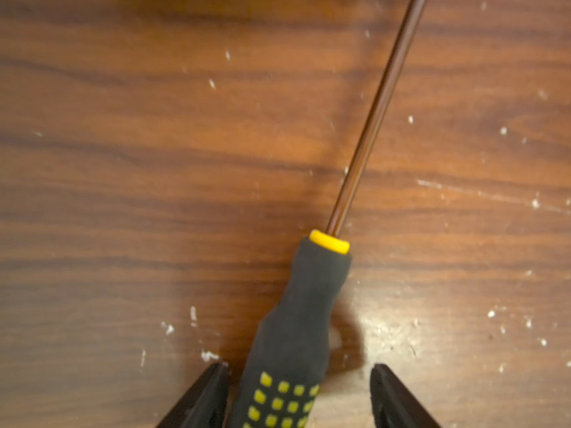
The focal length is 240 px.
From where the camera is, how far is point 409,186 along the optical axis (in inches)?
3.72

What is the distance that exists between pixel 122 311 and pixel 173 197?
44 mm

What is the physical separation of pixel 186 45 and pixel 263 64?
0.084 feet

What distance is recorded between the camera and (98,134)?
85 mm

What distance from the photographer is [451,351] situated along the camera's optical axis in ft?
0.334

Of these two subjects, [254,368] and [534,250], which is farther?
[534,250]

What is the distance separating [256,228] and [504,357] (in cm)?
12.8

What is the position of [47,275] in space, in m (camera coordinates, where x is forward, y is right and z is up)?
(0.087, -0.083, -0.020)

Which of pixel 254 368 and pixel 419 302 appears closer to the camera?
pixel 254 368

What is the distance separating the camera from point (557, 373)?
10.7 centimetres

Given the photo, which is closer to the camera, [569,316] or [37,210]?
[37,210]

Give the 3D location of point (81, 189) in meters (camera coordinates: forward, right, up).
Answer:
(0.086, -0.069, 0.007)

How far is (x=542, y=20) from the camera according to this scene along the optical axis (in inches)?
3.68

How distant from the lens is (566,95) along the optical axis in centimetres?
9.7

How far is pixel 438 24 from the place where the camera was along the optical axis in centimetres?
9.1

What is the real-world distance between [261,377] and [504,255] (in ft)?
0.365

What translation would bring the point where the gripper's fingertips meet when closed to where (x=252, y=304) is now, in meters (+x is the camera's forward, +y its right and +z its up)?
(0.002, -0.017, 0.023)

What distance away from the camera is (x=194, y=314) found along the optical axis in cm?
9.1

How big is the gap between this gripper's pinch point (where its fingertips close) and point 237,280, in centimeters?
4.0

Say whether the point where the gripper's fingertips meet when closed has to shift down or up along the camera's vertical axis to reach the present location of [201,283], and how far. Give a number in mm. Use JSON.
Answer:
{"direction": "up", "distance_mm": 32}

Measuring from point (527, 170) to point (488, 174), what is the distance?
0.018 metres

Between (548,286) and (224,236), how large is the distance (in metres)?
0.146

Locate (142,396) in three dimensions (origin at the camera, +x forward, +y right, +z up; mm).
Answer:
(92, -56, -66)

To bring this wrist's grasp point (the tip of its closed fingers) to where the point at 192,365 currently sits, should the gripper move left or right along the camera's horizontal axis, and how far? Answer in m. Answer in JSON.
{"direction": "left", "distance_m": 0.041}

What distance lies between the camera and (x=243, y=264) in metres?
0.092
